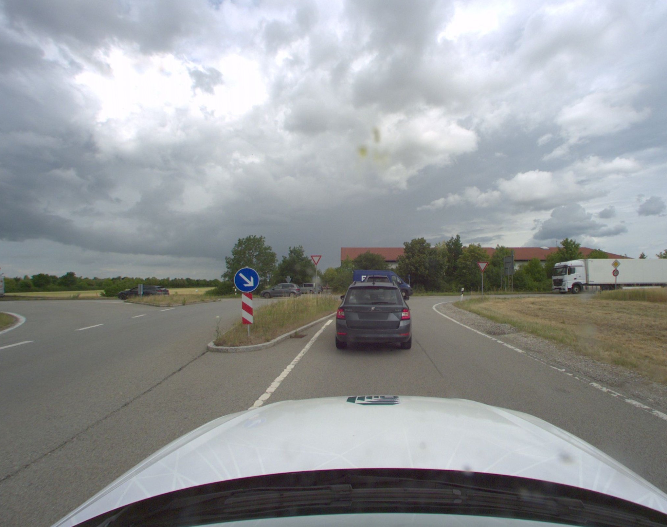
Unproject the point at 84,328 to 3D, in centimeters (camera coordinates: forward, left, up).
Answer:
(1177, 837, -220)

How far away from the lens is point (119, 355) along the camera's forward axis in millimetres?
7110

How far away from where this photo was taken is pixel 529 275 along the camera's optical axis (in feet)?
144

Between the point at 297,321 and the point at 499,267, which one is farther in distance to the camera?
the point at 499,267

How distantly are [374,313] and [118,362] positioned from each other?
16.5 ft

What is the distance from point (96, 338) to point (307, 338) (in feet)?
19.7

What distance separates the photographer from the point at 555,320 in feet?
37.3

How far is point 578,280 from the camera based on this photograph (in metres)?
32.9

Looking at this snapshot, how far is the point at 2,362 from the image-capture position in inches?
277

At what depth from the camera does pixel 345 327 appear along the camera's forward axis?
20.4ft

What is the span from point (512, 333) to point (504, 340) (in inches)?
53.7

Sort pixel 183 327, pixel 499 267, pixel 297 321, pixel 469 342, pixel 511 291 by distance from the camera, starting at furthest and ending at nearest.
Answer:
pixel 499 267, pixel 511 291, pixel 183 327, pixel 297 321, pixel 469 342

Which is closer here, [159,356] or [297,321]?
[159,356]

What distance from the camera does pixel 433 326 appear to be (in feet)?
32.9

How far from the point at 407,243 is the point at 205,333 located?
40.7 meters

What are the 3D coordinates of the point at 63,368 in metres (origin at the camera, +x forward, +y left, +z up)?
(6.22, 4.79, -1.87)

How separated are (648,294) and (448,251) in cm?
3419

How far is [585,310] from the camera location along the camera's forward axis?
1416 cm

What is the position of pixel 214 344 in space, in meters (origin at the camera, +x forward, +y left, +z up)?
(7.27, 2.57, -1.76)

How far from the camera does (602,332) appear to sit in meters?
8.51

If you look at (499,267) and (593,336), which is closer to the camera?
(593,336)

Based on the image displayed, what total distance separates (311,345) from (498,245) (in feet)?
177

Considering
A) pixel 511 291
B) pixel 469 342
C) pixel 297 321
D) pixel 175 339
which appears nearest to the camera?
pixel 469 342
